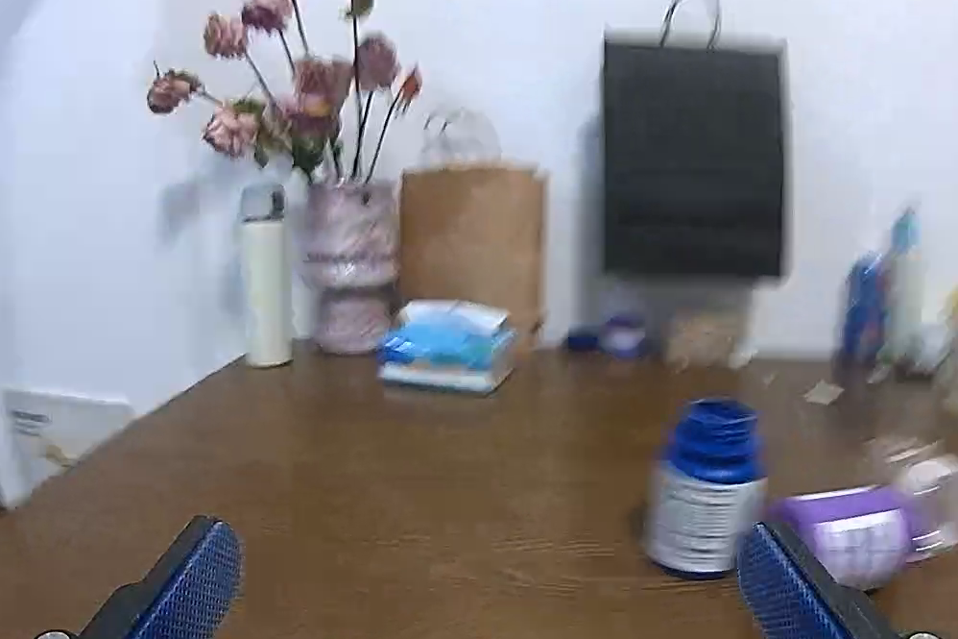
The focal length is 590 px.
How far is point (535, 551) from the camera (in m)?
0.357
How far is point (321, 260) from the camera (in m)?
0.778
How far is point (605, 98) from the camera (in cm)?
70.6
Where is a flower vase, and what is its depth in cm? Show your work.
Pixel: (349, 221)
Edges: (304, 268), (397, 268)
Size in the image = 397 - 304 = 93 px
Physical size: about 13.0 cm
Depth = focal length * physical size / size in the image = 590 * 13.0 / 93 = 82.5 cm
